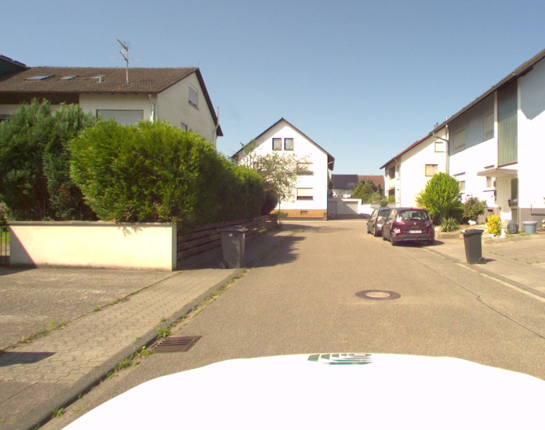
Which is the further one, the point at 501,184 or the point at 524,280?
the point at 501,184

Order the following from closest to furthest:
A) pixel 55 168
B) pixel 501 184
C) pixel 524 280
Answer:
1. pixel 524 280
2. pixel 55 168
3. pixel 501 184

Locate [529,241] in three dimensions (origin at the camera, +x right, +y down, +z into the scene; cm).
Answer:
(975, 101, 1343)

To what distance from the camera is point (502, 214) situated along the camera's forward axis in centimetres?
1770

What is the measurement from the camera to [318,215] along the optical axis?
145ft

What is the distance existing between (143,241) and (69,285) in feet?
6.75

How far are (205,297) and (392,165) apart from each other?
45.5 metres

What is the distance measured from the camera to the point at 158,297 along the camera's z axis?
23.4 ft

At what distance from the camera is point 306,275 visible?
8897 millimetres

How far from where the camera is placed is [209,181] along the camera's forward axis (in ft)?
36.8

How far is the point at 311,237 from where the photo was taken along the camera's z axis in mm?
20214

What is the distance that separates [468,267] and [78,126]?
11.3 metres

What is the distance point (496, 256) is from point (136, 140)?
416 inches

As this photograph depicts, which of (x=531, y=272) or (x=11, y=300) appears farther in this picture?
(x=531, y=272)

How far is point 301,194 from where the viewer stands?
44349 millimetres

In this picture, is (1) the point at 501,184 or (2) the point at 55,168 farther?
(1) the point at 501,184

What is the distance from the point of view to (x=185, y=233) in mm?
10557

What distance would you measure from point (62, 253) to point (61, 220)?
2.07 metres

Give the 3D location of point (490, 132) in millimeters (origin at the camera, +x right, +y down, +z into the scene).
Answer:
(11974, -4488, 19695)

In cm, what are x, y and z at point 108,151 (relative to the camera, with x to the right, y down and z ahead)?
(-366, -145, 971)

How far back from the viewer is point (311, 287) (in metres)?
7.39

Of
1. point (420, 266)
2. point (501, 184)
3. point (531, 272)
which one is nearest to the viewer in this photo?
point (531, 272)

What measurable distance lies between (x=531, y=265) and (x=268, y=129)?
37.3 meters
